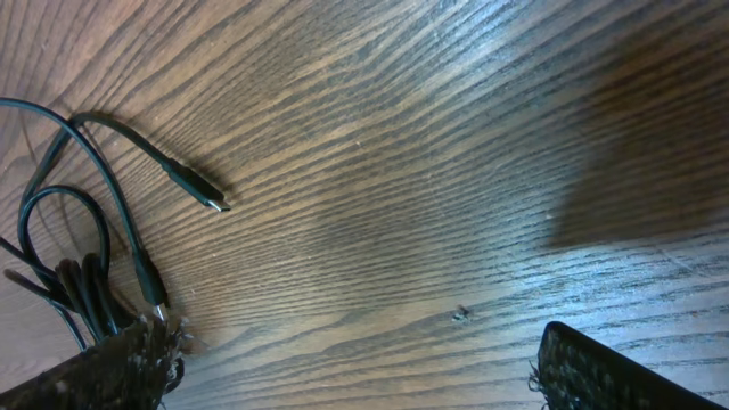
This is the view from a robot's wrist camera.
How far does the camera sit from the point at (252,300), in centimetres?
Its depth is about 19 cm.
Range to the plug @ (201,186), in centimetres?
Roughly 17 cm.
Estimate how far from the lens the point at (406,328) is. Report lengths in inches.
It's roughly 6 in from the lens.
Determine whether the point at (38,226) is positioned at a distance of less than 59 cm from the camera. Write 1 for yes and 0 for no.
1
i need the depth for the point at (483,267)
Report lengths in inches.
The camera is 5 in from the point at (483,267).
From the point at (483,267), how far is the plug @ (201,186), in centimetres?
It comes to 12 cm.
